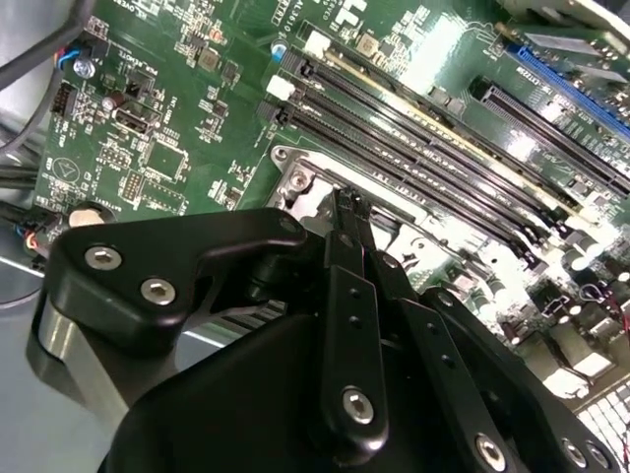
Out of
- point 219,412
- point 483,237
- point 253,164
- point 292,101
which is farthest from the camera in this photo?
point 483,237

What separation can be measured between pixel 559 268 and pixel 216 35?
20.6 cm

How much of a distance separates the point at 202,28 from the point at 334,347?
0.448ft

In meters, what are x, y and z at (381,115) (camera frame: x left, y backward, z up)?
(-0.029, -0.164, 0.049)

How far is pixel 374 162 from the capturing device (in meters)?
0.177

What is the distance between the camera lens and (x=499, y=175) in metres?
0.178

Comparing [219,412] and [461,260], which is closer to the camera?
[219,412]

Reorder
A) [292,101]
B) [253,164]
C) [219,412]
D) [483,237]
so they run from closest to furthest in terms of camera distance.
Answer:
[219,412] → [292,101] → [253,164] → [483,237]

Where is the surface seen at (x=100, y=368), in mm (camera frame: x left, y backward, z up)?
(37, -67, -23)

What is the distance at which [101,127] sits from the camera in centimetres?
17.2

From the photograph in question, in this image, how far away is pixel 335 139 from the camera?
0.171 meters

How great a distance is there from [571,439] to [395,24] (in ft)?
0.473

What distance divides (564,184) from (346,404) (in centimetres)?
17.4

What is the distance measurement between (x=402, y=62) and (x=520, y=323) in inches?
6.61

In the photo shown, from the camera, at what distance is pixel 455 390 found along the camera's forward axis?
0.076 metres

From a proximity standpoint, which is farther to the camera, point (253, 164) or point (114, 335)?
point (253, 164)

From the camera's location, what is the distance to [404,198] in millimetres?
188

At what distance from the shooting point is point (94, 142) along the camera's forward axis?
0.176 meters

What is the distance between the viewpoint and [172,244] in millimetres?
85

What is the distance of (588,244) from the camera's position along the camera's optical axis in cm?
19.4

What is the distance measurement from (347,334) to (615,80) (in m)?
0.110

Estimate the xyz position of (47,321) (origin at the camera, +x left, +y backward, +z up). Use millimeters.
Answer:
(51, -74, -17)
